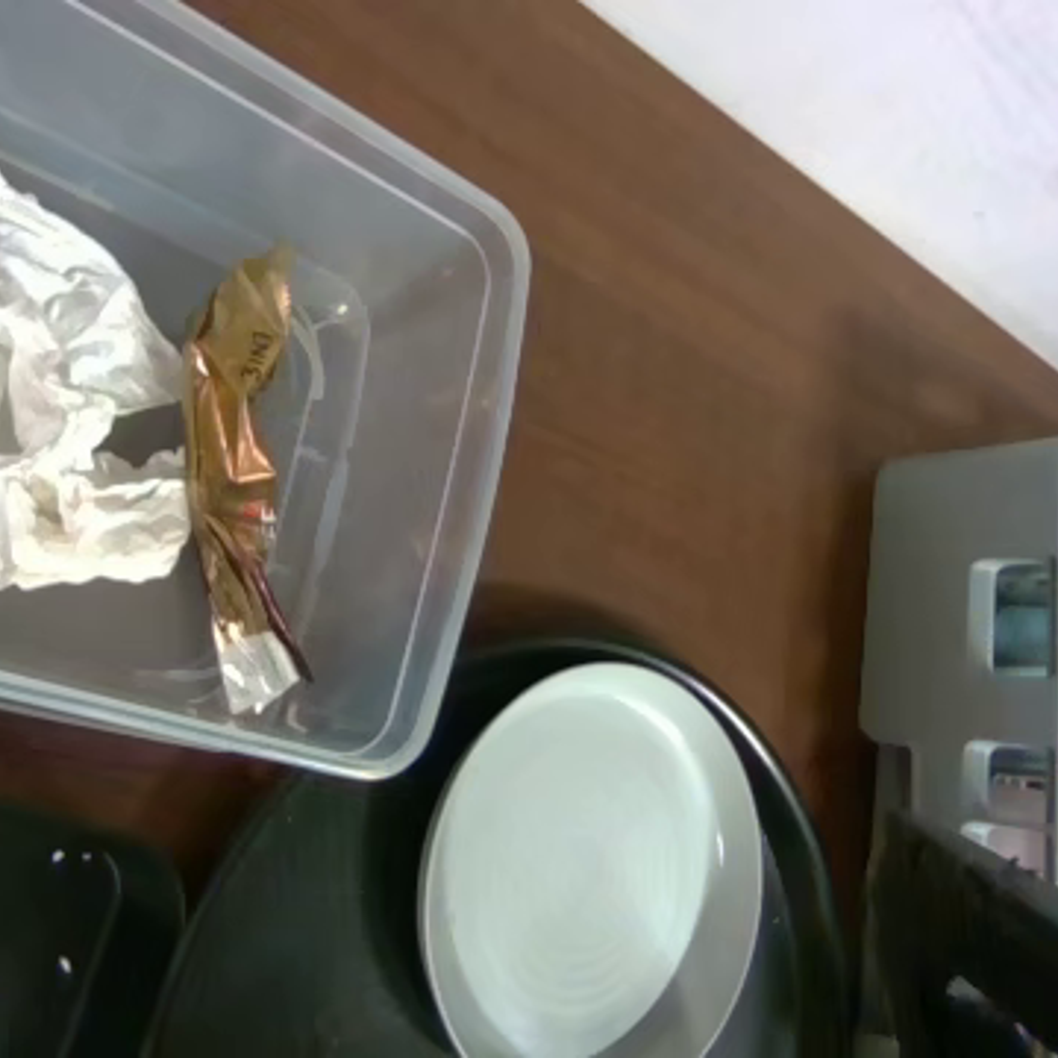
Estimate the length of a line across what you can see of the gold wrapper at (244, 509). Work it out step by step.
Real size: about 15.2 cm
Edge pixels: (234, 270), (253, 711)
Size in the image = sqrt((253 - 234)^2 + (711 - 270)^2) = 441 px
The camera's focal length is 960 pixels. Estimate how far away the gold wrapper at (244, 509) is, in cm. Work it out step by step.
Depth = focal length * real size / size in the image = 960 * 15.2 / 441 = 33.1 cm
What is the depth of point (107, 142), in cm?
33.0
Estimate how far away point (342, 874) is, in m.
0.36
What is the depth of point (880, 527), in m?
0.56
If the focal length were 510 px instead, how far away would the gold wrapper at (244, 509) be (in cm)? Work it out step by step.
Depth = focal length * real size / size in the image = 510 * 15.2 / 441 = 17.6 cm
